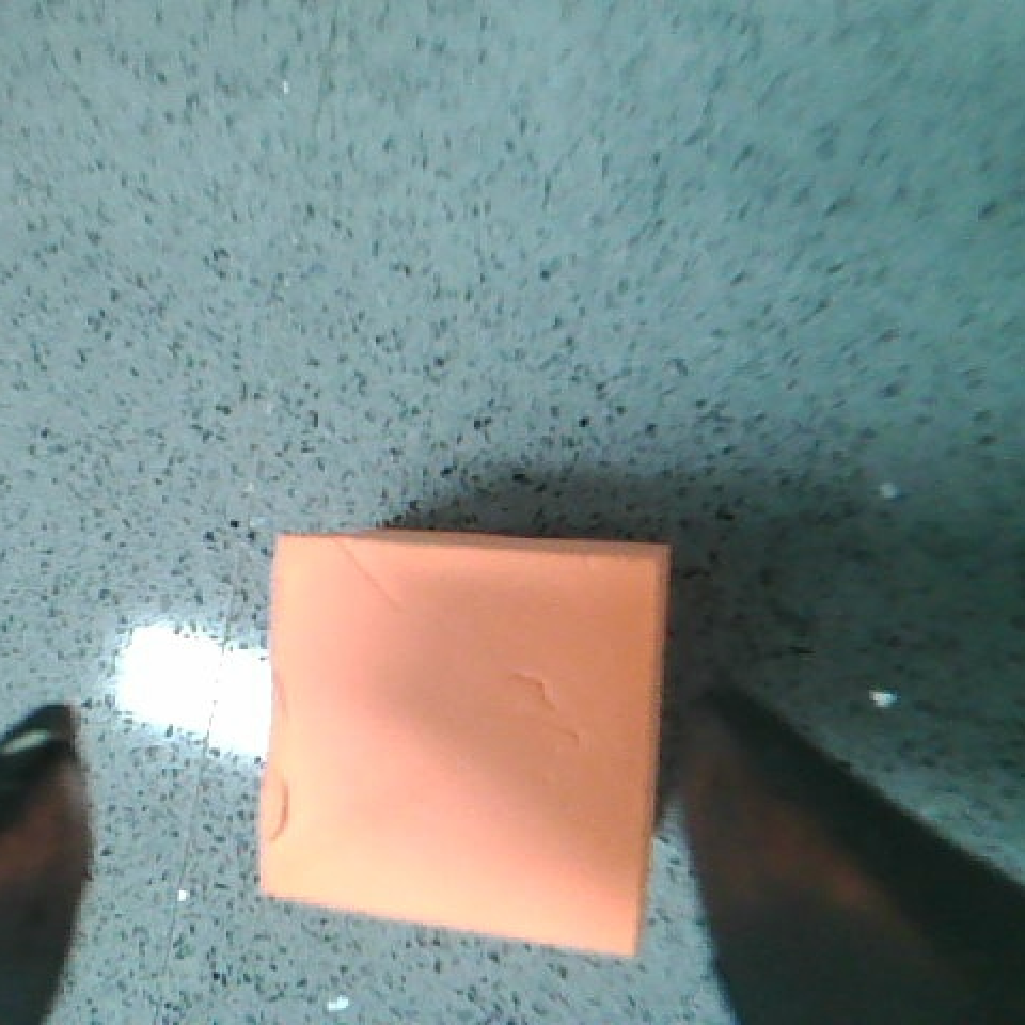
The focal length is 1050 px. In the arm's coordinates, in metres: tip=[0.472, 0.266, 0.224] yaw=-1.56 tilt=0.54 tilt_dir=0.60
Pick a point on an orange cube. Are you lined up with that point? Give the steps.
Orange cube: at (466, 724)
Going straight down, the gripper lands at: (503, 719)
Gap right in the picture: about -0.006 m
Gap up in the picture: about -0.001 m
Picture right, in the arm's axes = (cos(yaw), sin(yaw)) = (cos(-1.56), sin(-1.56)) = (0.011, -1.000)
Picture up, in the arm's axes = (-sin(yaw), cos(yaw)) = (1.000, 0.011)
Move = gap right * picture right + gap up * picture up = -0.006 * (0.011, -1.000) + (-0.001) * (1.000, 0.011) = (-0.001, 0.006) m
Goal = tip + move = (0.472, 0.266) + (-0.001, 0.006) = (0.471, 0.272) m
Length of the move = sqrt((-0.001)^2 + 0.006^2) = 0.006 m
Lined up (within 0.02 m)? 0.006 < 0.02, so yes
